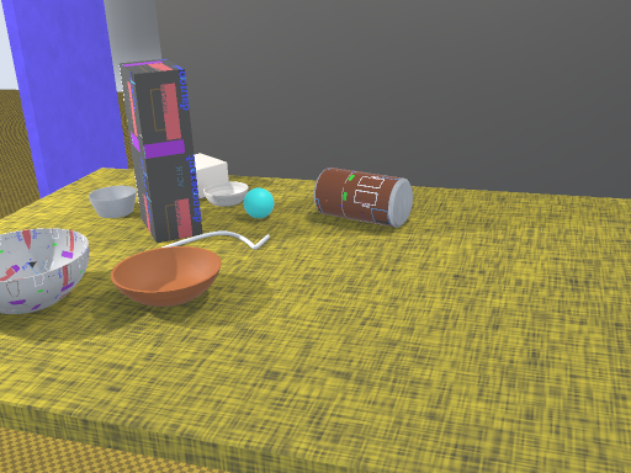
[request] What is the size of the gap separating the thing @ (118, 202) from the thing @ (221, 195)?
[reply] Roughly 9.8 cm
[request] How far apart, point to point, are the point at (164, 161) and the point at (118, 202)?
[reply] Roughly 15.2 cm
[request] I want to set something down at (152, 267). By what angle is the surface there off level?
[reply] Roughly 49 degrees
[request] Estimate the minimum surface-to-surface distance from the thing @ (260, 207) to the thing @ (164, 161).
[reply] Roughly 6.8 cm
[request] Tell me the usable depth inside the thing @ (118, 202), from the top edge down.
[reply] Roughly 2.5 cm
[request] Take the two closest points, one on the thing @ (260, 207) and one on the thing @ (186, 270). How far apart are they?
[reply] Roughly 16.8 cm
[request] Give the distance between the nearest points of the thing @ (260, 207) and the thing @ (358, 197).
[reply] Roughly 5.8 cm
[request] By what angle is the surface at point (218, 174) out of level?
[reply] Roughly 90 degrees
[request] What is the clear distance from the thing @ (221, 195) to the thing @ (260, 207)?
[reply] Roughly 3.8 cm
